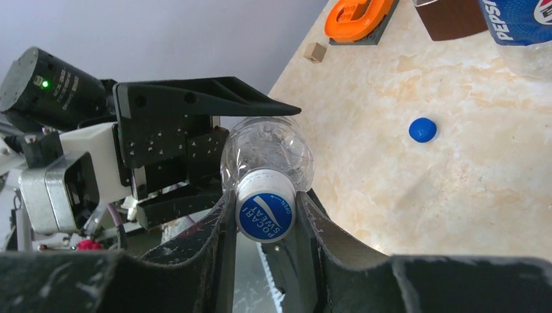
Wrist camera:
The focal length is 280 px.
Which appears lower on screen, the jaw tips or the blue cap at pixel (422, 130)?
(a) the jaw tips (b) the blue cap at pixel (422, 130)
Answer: (a)
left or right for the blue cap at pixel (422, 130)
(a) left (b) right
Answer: (b)
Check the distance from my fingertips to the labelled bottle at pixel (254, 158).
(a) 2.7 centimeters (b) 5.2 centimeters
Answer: (a)
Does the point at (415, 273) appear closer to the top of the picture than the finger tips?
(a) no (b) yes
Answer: (a)
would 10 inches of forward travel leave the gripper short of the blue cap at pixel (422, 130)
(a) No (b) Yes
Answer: (a)
